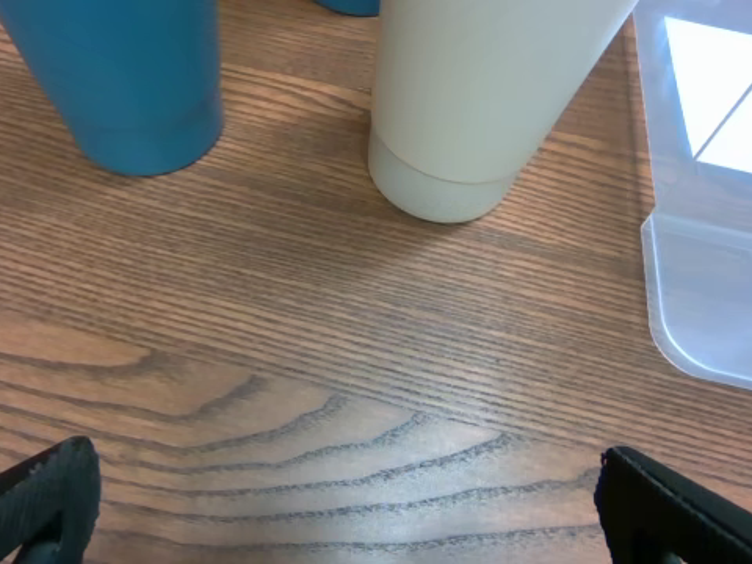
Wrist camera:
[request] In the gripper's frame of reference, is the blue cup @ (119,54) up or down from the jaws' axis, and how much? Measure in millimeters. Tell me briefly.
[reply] It's 67 mm up in the gripper's frame.
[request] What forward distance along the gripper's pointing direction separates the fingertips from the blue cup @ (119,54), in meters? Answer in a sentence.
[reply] Measured along the approach axis, the fingertips are short of the blue cup @ (119,54) by 0.112 m.
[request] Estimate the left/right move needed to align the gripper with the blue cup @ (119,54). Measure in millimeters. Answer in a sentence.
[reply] The sideways correction needed to align the end effector with the blue cup @ (119,54) is 76 mm left.
